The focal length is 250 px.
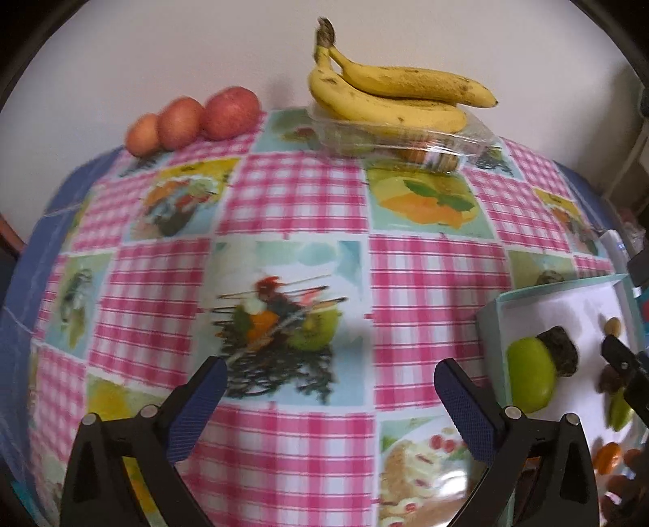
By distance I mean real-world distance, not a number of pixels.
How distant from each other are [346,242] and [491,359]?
0.133m

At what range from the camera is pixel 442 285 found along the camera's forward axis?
0.167 meters

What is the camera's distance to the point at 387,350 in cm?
15.2

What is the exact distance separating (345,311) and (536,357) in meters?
0.130

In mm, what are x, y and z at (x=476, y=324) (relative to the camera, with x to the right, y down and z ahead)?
(107, 28, 156)

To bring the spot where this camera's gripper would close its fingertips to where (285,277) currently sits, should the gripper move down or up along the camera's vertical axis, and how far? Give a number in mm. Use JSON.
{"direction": "up", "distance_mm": 40}

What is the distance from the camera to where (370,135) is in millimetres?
190

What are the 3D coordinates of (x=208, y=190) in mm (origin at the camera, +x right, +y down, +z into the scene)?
(-118, -93, 213)

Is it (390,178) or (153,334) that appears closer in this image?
(153,334)

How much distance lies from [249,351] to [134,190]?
0.261 m

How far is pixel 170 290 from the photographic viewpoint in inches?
6.64

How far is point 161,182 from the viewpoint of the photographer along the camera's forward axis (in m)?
0.225

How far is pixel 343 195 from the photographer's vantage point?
202 mm

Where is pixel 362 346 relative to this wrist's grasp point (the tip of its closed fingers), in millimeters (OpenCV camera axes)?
(22, 4, 23)

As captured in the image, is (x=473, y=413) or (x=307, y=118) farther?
(x=307, y=118)

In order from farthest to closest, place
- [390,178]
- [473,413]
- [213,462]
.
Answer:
[390,178] → [213,462] → [473,413]

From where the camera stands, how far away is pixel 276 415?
134 mm

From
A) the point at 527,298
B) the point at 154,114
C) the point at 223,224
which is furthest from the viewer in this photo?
the point at 154,114

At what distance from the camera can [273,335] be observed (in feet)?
0.512

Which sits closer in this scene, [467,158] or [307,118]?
[467,158]

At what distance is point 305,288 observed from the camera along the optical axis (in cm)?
16.9

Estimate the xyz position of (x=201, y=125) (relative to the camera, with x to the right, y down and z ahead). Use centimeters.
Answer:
(-16.5, -20.8, 24.4)

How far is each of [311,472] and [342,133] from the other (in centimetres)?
25.9

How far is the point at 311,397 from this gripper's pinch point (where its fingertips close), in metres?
0.036

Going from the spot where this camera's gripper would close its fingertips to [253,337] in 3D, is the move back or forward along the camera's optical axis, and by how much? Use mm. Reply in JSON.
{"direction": "forward", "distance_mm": 25}

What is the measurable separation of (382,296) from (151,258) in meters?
0.197

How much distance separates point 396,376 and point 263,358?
0.084 m
